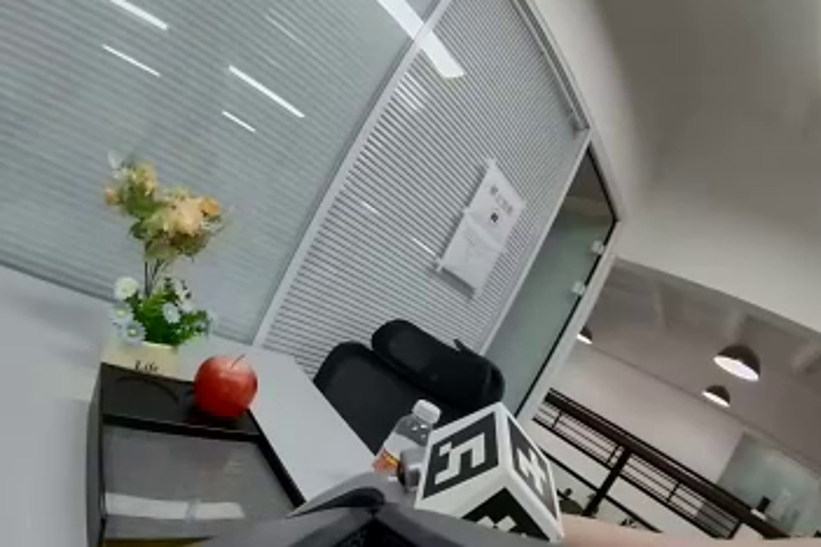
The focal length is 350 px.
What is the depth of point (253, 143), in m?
0.838
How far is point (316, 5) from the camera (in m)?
0.759
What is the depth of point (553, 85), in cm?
137.6
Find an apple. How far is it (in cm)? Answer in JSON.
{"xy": [228, 384], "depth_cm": 41.1}
